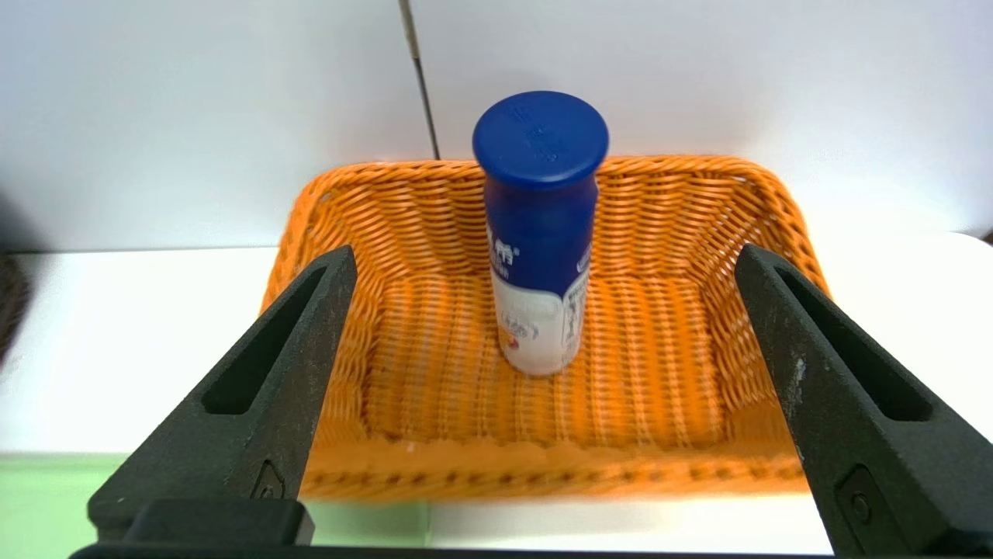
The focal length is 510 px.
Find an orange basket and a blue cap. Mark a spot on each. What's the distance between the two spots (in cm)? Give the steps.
Orange basket: at (653, 420), depth ~ 30.7 cm
Blue cap: at (539, 134), depth ~ 19.1 cm
Gap across the image ~ 16.1 cm
Depth gap = 30.7 - 19.1 = 11.6 cm
Straight-line distance = sqrt(gap across the image**2 + depth gap**2) = sqrt(16.1**2 + 11.6**2) = 19.8 cm
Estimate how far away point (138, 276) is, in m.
0.402
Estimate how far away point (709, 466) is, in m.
0.216
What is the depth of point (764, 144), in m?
0.320
